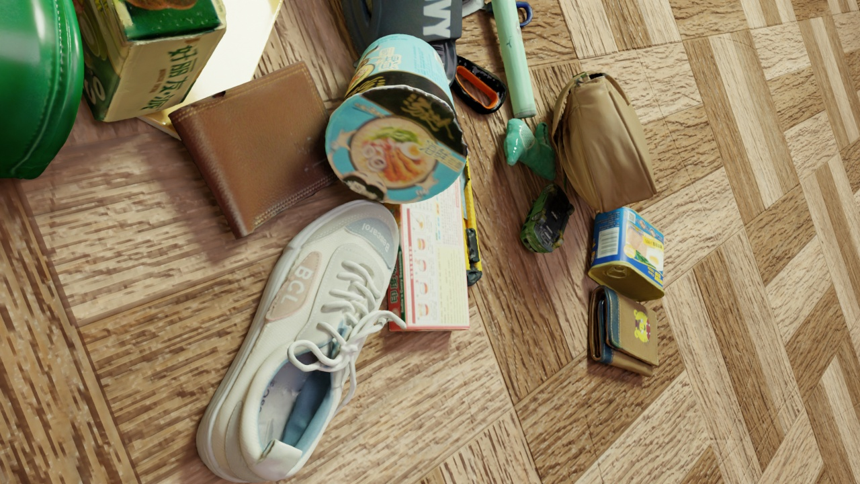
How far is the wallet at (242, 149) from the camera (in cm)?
47.1
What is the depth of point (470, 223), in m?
0.61
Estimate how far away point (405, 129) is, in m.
0.46
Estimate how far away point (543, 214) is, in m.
0.66
